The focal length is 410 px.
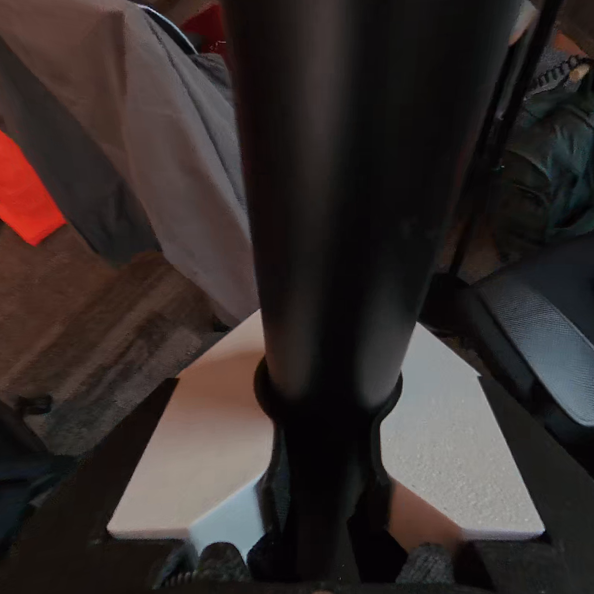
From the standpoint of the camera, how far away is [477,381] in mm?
88

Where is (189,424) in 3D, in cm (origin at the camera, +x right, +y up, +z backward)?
(-2.2, -2.7, -8.3)

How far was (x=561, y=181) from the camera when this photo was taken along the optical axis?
3.405ft

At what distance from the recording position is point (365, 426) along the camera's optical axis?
8.4cm

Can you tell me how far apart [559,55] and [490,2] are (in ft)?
8.546

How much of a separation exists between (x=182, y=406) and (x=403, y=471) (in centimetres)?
4.8

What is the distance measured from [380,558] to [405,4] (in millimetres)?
138

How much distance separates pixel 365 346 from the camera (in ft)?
0.222

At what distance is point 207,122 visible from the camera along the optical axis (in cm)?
58.7

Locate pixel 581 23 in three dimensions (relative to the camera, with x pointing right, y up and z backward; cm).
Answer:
(44.9, 42.4, -64.2)

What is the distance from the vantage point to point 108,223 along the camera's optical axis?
100.8cm

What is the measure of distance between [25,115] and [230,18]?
35.94 inches

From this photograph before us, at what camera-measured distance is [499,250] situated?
4.656 ft

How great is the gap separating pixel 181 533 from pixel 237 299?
726 mm

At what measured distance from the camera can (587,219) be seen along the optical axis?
1219mm

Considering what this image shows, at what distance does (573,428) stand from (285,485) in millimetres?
686

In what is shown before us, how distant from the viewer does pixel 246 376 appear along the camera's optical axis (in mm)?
95

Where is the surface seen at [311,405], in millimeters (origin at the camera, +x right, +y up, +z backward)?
(3, -22, -80)
